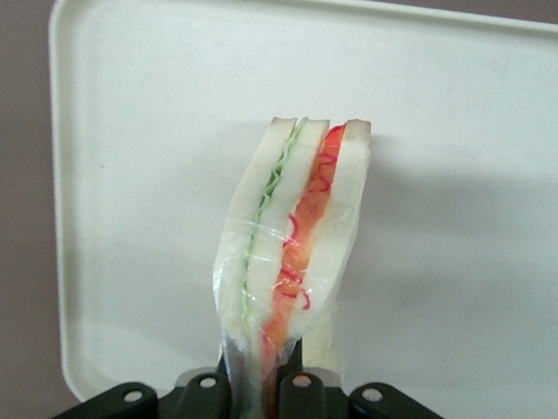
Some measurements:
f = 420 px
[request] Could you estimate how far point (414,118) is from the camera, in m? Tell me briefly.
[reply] Somewhere near 0.219 m.
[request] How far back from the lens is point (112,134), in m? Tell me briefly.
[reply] Maybe 0.243 m.
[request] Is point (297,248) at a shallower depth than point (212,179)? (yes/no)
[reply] Yes.
